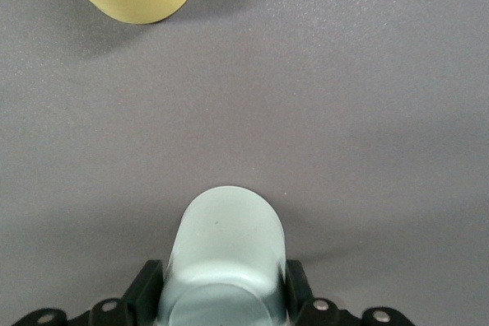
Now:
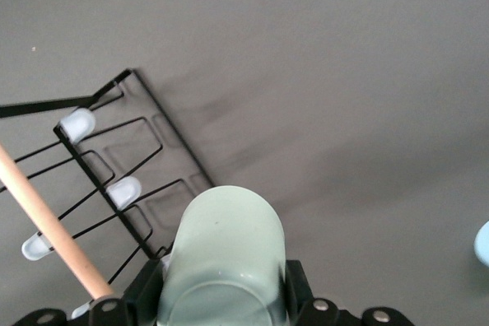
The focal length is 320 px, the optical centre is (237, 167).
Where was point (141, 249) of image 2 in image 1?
out of view
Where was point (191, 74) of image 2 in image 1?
out of view
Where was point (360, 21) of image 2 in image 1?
[71, 154]
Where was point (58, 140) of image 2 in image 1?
out of view
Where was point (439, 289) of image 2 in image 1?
out of view
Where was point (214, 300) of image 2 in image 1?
moved
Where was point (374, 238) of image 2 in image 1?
out of view
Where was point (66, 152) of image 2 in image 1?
out of view
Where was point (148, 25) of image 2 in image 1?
out of view
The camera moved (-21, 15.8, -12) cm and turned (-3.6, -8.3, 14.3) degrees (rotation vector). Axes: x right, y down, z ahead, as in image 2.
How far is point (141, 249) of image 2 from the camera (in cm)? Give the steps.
Same point in image 1: out of view, so can't triangulate
Estimated depth ≈ 43.2 cm
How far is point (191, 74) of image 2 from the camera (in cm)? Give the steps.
Same point in image 1: out of view, so can't triangulate
Estimated depth ≈ 36.9 cm
